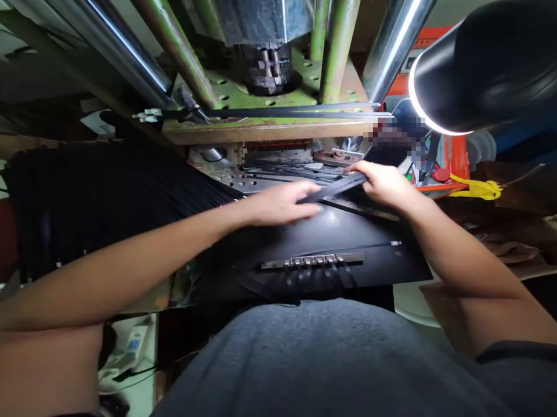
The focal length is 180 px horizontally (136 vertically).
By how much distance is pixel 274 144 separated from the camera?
1.274 feet

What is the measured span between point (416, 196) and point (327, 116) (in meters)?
0.19

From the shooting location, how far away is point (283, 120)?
0.22 m

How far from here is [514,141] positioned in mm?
769

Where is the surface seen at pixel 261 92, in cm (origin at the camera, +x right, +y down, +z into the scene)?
(-2.5, -23.1, 27.4)

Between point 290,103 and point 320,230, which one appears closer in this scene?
point 290,103

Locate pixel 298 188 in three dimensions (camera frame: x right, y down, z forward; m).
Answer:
(0.028, -0.036, 0.243)

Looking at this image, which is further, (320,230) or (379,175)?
(320,230)

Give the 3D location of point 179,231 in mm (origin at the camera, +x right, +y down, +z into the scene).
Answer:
(-96, 31, 196)

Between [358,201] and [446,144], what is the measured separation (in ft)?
1.14

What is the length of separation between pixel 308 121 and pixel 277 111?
0.04 meters

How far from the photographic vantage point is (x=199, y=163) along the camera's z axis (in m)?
0.45

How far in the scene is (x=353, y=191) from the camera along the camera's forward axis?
1.148ft

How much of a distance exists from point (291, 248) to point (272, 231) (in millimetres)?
57

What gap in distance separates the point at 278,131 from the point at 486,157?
1.26m

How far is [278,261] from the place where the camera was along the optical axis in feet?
1.04

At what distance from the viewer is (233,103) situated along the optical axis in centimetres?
24.3

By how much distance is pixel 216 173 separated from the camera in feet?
1.41

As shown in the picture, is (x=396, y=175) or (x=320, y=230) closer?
(x=396, y=175)

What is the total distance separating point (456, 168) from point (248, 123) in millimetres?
529

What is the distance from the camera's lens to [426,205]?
0.740 ft
